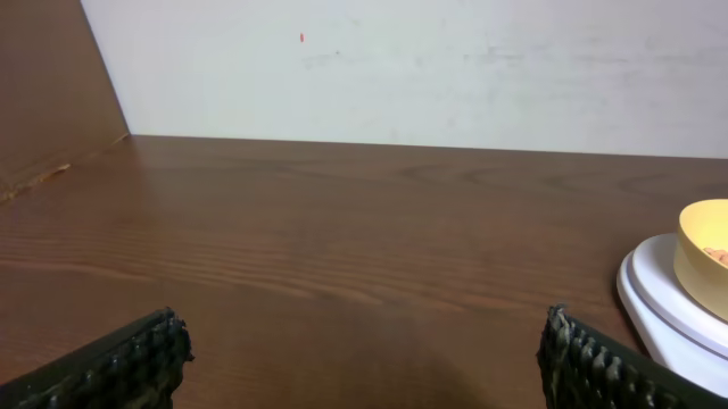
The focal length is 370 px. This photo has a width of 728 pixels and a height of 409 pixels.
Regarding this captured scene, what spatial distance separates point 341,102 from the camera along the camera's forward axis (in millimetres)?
597

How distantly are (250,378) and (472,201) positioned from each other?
0.321 metres

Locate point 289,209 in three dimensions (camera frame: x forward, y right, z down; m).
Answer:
(0.456, -0.096, 0.005)

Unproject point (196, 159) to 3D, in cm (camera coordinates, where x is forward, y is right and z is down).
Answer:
(58.8, -27.3, -7.3)

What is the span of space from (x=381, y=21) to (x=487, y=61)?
0.164 metres

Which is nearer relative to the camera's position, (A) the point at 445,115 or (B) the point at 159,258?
(B) the point at 159,258

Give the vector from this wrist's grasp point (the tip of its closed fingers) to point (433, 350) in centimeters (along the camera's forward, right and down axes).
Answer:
(18.5, 5.2, 7.7)

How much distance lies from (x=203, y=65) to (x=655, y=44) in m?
0.666

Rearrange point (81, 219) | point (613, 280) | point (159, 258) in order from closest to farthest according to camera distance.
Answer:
point (613, 280)
point (159, 258)
point (81, 219)

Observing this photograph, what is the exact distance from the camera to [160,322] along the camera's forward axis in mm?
86

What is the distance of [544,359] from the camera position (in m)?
0.098

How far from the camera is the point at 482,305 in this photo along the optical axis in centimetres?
31.9

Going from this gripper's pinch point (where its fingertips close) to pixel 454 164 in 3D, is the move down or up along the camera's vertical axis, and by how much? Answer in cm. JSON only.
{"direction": "up", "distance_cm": 9.5}

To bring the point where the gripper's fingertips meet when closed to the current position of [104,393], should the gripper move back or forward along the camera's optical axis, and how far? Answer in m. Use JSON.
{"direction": "back", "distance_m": 0.027}

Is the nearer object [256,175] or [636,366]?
[636,366]

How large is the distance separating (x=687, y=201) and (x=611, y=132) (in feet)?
0.496

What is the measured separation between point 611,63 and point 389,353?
50.4 cm

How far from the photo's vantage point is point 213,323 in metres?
0.307

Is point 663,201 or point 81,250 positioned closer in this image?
point 81,250

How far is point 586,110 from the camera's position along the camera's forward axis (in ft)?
1.789

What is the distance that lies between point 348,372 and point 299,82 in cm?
46.4

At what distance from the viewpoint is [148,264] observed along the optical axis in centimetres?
37.2

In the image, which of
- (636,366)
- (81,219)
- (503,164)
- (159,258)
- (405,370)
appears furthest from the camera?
(503,164)

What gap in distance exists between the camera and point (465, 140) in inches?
23.49

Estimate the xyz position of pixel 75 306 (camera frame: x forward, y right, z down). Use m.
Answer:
(0.326, -0.260, 0.090)

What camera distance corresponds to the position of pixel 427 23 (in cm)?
52.0

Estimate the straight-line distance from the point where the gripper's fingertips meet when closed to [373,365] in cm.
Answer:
19.5
